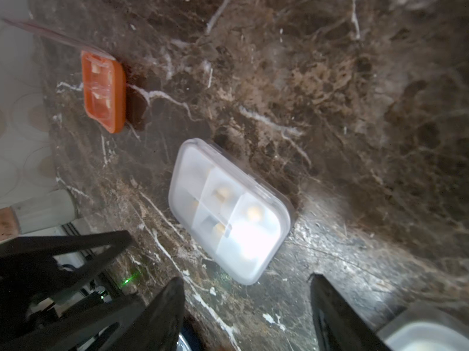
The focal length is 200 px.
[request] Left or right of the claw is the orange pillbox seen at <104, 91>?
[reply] Left.
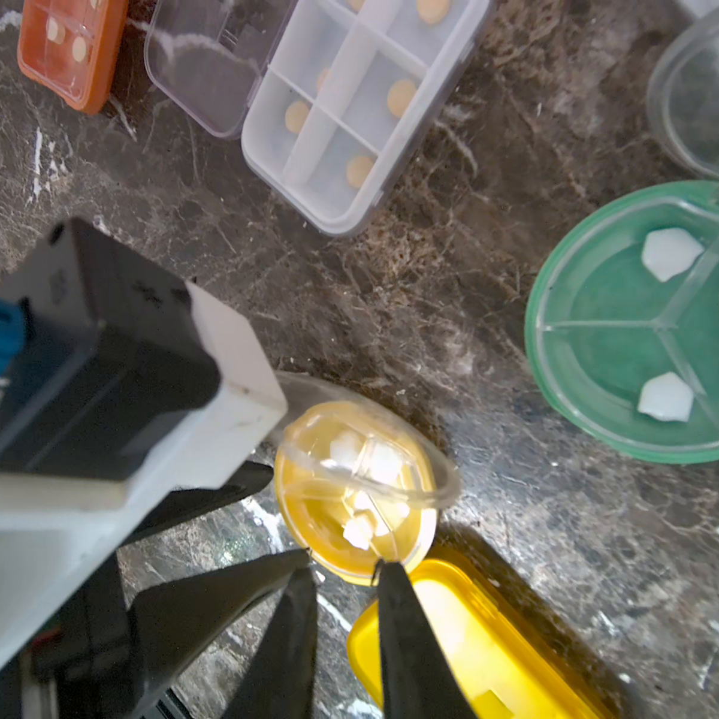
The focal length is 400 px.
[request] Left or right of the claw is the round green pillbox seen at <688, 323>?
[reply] Right.
